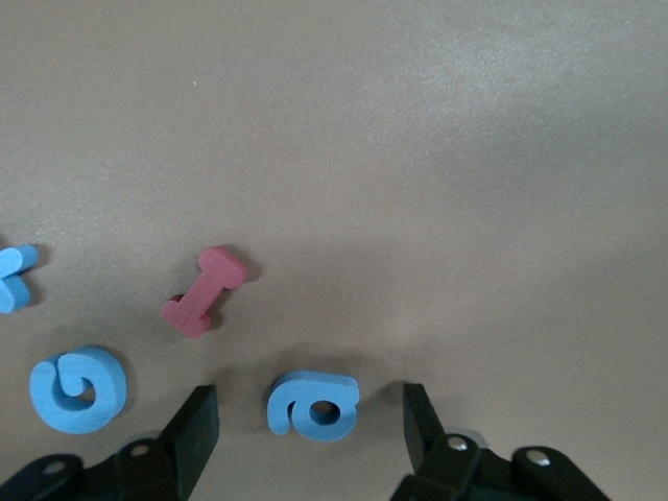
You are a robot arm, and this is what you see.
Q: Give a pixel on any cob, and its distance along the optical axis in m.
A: Can't see any cob
Q: What's the depth to the red letter, in m? Number only.
A: 0.142
Q: Locate a small blue letter and estimate the distance from the camera (m).
A: column 313, row 404, 0.155 meters
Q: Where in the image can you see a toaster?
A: Not in view
